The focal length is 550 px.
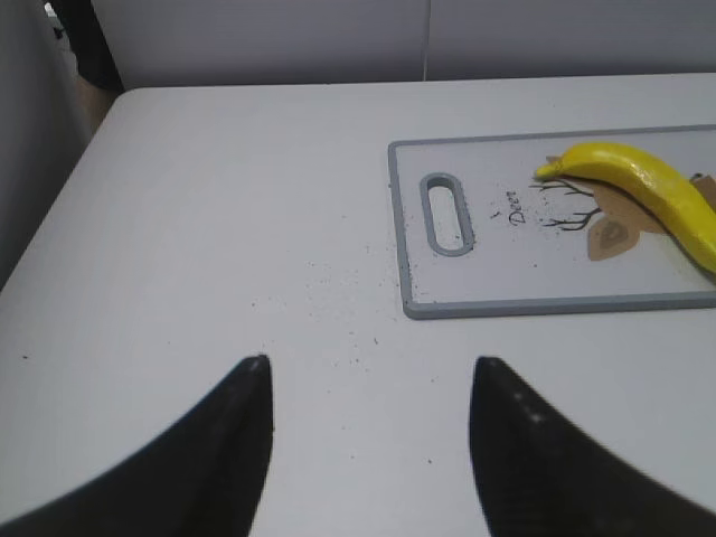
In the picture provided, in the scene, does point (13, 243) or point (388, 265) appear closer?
point (388, 265)

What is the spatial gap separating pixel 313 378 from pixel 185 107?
16.07 inches

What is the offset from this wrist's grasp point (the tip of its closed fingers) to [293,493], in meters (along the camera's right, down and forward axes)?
(-0.045, 0.120, 0.229)

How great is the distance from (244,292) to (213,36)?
0.382 m

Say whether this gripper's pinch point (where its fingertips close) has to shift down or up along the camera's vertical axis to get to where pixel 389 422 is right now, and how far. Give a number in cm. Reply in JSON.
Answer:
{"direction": "down", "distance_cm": 8.5}

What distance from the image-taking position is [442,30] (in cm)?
67.8

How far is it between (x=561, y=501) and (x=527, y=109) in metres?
0.613

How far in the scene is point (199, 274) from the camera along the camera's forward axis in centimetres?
47.8

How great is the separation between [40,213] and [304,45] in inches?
14.31

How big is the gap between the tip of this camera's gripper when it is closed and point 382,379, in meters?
0.288

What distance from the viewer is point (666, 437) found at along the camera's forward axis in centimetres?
36.4

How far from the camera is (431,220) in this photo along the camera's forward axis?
50.6 cm

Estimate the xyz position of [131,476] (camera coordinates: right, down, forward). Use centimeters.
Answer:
(-3.1, 3.0, 7.4)

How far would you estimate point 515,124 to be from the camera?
0.609 m

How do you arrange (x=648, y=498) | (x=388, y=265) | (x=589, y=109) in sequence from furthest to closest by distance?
(x=589, y=109), (x=388, y=265), (x=648, y=498)

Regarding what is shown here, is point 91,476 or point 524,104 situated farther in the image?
point 524,104

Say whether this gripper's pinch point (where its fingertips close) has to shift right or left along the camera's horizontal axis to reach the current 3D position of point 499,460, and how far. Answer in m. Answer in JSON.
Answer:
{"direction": "right", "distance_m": 0.022}

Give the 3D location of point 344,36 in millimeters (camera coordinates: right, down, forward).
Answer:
(-22, -267, 682)

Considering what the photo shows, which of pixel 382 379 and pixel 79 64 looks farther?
pixel 79 64

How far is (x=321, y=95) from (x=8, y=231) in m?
0.364

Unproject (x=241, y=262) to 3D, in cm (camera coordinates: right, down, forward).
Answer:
(-10.7, 0.9, 48.6)

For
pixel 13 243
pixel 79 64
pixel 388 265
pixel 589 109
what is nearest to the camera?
pixel 388 265

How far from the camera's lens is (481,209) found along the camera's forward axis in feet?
1.685

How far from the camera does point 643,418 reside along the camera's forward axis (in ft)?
1.224

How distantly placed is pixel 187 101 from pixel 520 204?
1.363ft

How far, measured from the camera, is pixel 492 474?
0.103 meters

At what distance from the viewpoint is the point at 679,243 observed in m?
0.472
